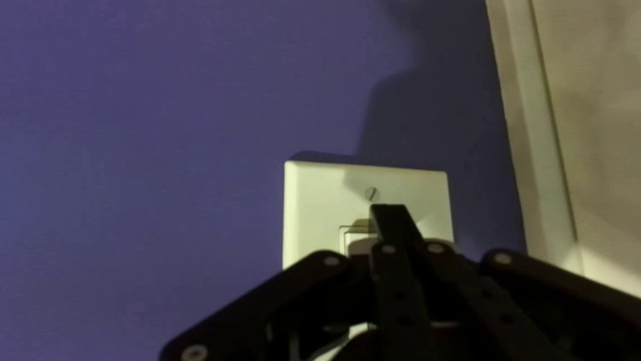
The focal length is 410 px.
Question: Measure how far the plate at (313, 205) and the purple wall at (124, 150) are from each other. In inches, please. Answer in a sentence.
Answer: The vector from the plate at (313, 205) to the purple wall at (124, 150) has a length of 3.2 inches.

Question: As seen in the photo, which lies farther from the camera: point (459, 257) or point (25, 275)? Answer in a sentence.
Answer: Given point (459, 257) and point (25, 275), the farther one from the lens is point (25, 275).

Question: What's the z-distance of point (597, 5) from the camera, in inches? Answer in a sentence.
Answer: From the lens, point (597, 5) is about 7.1 inches away.

Question: Ranking the plate at (313, 205) and point (428, 251) by distance from the camera, which comes out farther? Answer in a sentence.
Answer: Between the plate at (313, 205) and point (428, 251), the one lying at greater depth is the plate at (313, 205).

Question: Ranking point (415, 21) and the purple wall at (124, 150) by distance from the camera, which comes out farther? Answer in a sentence.
Answer: From the camera's viewpoint, the farther of point (415, 21) and the purple wall at (124, 150) is point (415, 21).

Question: Along the viewing direction, how far away is point (269, 169), in inches? Answer in a sentence.
Answer: The range from the camera to point (269, 169) is 7.0 inches.

Question: Please determine how far apart point (269, 169) and point (25, 275) are. In inches, please. Answer in a sentence.
Answer: Point (269, 169) and point (25, 275) sit about 3.9 inches from each other.

Question: Point (487, 194) is how far from the camera, in inches? Answer in a sentence.
Answer: Relative to the camera, point (487, 194) sits at a depth of 8.0 inches.

